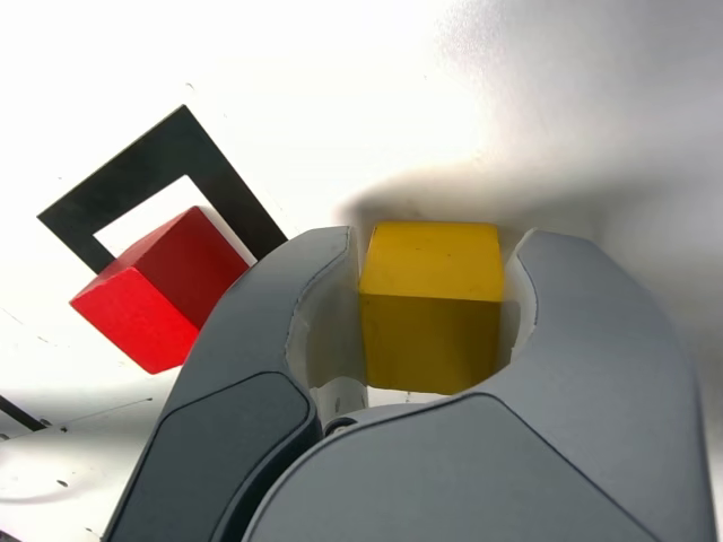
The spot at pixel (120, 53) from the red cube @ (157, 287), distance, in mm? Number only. 73
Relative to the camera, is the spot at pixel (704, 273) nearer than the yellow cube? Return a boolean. False
